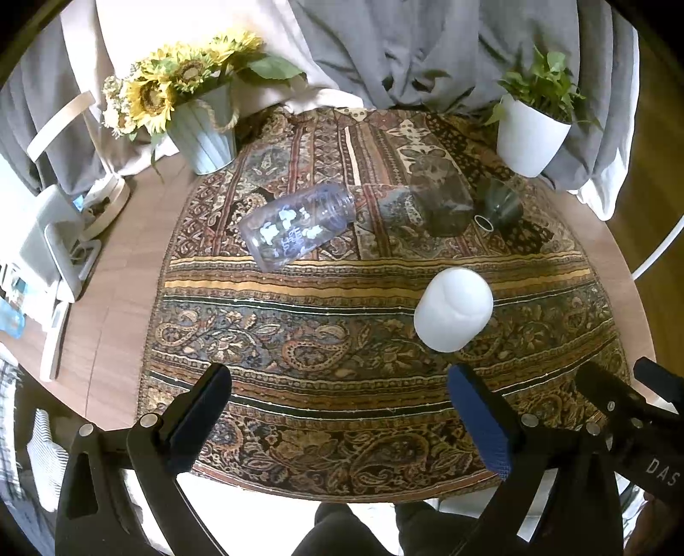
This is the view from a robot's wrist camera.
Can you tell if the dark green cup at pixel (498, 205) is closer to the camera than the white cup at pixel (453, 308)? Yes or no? No.
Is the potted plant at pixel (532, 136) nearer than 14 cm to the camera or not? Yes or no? No.
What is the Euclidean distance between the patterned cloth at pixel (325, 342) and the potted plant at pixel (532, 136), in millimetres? ~488 mm.
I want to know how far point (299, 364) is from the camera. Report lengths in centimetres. ~24.7 cm.
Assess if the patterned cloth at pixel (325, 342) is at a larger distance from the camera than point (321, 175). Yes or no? No.
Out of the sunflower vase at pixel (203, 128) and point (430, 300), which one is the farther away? The sunflower vase at pixel (203, 128).
